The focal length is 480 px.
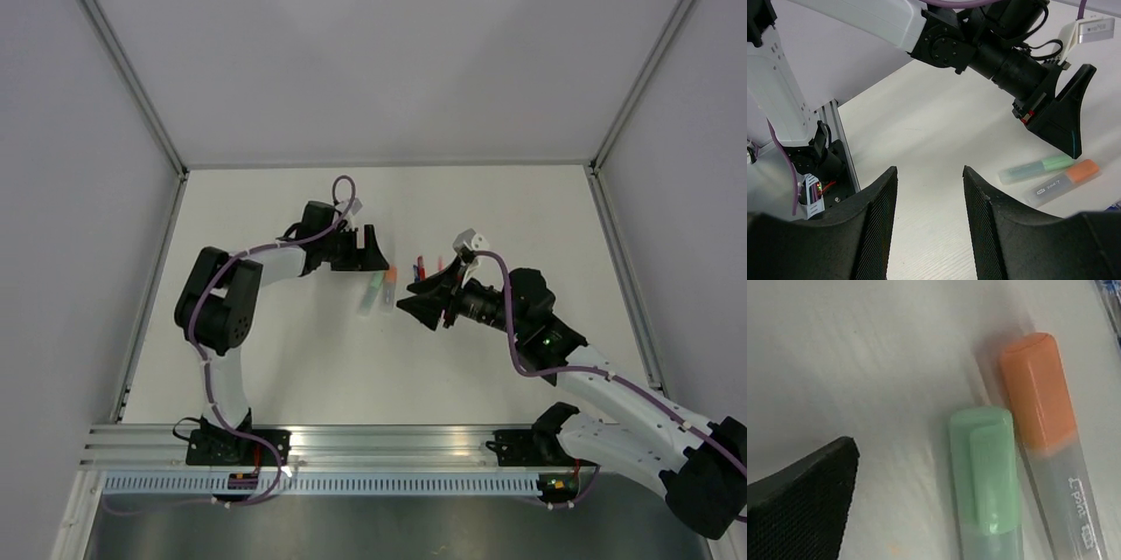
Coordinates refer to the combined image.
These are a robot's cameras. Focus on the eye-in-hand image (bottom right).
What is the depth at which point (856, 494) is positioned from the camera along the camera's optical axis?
168mm

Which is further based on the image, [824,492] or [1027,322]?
[1027,322]

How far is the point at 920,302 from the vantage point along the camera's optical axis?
0.543 ft

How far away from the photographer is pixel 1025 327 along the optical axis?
0.614 ft

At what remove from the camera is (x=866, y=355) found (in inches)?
6.31

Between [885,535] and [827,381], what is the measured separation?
58mm

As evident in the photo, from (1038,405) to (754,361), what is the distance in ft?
0.317

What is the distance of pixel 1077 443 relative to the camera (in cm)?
19.2

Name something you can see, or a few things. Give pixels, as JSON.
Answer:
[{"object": "orange-capped clear highlighter", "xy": [1057, 458]}]

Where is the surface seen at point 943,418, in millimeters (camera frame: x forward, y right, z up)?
(178, 4, 1)

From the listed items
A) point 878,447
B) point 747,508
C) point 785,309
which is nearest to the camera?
point 747,508

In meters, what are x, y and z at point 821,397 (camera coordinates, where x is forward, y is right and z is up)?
(0.156, -0.035, 0.007)

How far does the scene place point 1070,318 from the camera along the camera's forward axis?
0.645 ft

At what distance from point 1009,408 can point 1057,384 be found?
0.86 inches

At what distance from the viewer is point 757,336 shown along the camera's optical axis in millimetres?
145

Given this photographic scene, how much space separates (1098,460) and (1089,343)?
56 millimetres

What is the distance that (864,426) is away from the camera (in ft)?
0.539

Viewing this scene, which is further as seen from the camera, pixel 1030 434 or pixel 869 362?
pixel 1030 434
